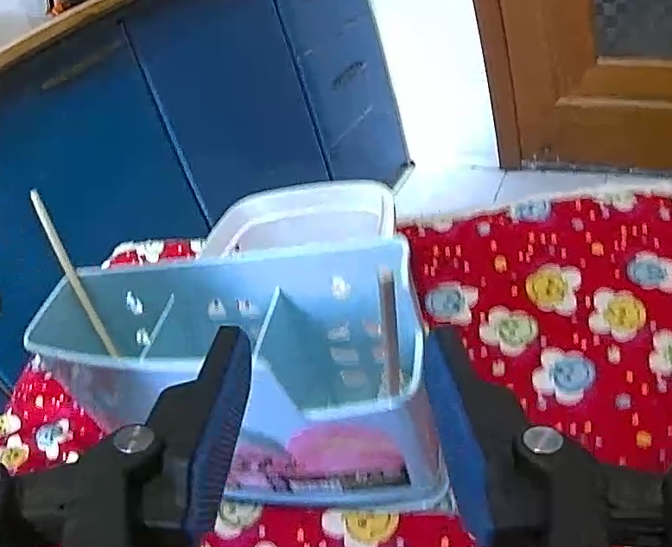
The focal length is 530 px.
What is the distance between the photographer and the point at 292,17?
104.5 centimetres

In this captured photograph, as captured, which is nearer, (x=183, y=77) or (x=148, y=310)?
(x=148, y=310)

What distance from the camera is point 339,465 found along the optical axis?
0.24 metres

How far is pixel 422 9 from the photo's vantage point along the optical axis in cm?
126.2

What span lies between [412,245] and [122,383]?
9.92 inches

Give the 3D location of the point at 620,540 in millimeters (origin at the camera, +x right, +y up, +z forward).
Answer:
(45, -44, 68)

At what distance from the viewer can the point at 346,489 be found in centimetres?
25.8

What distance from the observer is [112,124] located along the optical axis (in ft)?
2.41

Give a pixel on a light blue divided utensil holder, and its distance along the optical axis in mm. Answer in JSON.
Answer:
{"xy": [304, 430], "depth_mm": 219}

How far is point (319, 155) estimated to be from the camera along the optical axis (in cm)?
121.3

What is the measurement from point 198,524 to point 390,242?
16.3 cm

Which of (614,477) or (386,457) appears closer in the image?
(614,477)

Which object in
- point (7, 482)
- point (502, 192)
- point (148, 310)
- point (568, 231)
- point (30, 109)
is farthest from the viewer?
point (502, 192)

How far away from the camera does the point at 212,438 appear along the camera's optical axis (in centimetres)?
9.0

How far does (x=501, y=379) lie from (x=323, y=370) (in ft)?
0.38

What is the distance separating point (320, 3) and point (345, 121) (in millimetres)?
302

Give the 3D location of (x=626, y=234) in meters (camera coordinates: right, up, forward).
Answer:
(0.218, 0.024, 0.355)

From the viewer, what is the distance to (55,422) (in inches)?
15.26

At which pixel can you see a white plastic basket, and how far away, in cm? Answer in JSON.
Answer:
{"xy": [307, 211], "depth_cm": 39.2}
